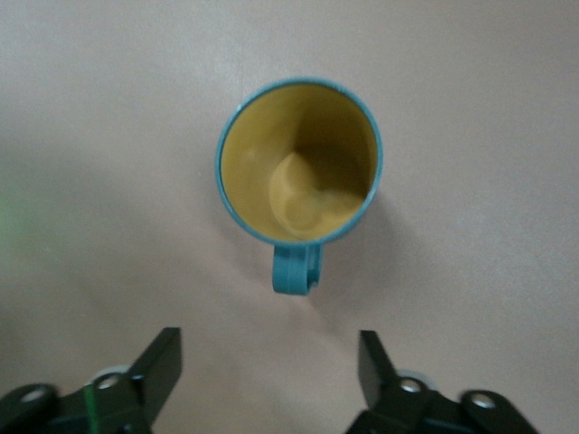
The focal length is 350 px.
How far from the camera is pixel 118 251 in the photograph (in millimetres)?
286

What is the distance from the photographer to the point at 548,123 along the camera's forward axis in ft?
0.783

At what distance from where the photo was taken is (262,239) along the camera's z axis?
16.3 centimetres

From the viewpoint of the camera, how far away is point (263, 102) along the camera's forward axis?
0.183 meters

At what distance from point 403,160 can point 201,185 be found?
0.512ft

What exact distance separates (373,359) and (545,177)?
0.196 meters

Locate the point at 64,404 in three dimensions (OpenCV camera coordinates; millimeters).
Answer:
(-68, 55, 104)

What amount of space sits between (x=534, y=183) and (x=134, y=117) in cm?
31.0

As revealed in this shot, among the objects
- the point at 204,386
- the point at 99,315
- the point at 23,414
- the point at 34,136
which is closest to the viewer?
the point at 23,414

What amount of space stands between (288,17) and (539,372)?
314 mm

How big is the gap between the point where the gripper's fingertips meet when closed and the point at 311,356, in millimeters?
97

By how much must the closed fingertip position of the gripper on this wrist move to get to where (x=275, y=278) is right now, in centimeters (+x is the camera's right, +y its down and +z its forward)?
(0.2, -3.4, 0.9)

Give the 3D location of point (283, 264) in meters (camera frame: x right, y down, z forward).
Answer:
(-0.004, 0.021, 0.171)

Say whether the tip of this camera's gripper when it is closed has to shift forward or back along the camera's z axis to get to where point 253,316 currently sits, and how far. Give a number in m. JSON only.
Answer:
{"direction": "forward", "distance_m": 0.097}

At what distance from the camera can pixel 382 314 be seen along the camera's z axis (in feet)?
0.806

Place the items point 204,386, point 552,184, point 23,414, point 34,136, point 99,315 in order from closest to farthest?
1. point 23,414
2. point 552,184
3. point 204,386
4. point 99,315
5. point 34,136

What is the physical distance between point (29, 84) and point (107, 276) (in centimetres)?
19.5

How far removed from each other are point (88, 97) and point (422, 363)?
1.131 ft

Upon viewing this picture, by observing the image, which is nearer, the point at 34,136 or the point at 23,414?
the point at 23,414

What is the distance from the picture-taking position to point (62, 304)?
0.951 ft

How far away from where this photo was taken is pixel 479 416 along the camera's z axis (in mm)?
94

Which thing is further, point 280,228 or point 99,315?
point 99,315

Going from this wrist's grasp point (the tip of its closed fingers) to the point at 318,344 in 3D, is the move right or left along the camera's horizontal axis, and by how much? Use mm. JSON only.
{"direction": "right", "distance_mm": 29}

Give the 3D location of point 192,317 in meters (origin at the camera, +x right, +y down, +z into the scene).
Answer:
(-0.077, 0.075, 0.269)

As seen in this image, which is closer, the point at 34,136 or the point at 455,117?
the point at 455,117

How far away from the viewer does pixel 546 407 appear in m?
0.223

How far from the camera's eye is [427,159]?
0.822 feet
